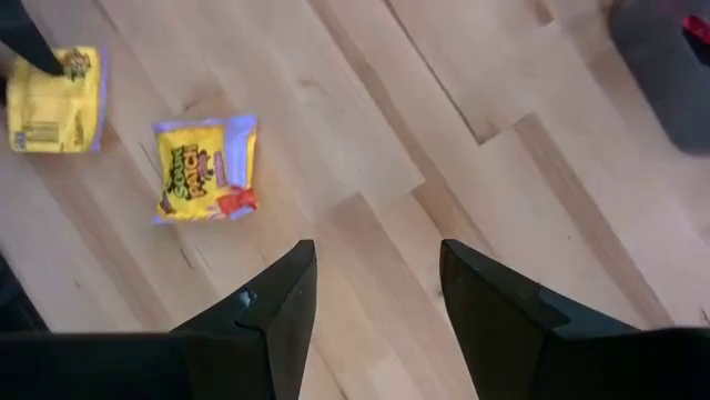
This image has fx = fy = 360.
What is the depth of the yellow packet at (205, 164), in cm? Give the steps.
True size ≈ 7.0 cm
Opposite edges: (205, 120), (205, 218)
Size in the image = 218 - 120 = 98 px
Depth = focal length × true size / size in the image = 360 × 7.0 / 98 = 25.7 cm
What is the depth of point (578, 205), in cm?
24.5
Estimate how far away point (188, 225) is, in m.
0.28
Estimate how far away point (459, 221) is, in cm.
25.5
